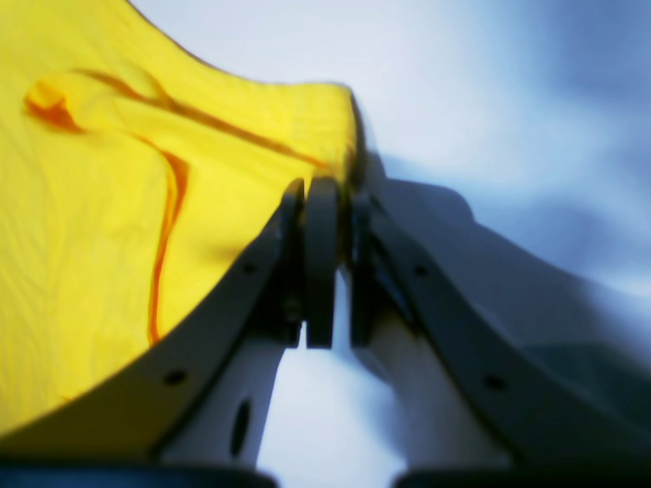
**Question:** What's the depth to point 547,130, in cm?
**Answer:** 9.7 cm

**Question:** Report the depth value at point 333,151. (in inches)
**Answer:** 5.0 in

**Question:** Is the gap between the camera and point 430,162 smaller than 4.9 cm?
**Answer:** no

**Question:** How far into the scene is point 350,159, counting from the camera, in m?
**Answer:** 0.126 m

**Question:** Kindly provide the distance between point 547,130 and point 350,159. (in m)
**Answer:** 0.057 m

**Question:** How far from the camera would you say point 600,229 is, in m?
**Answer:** 0.094 m

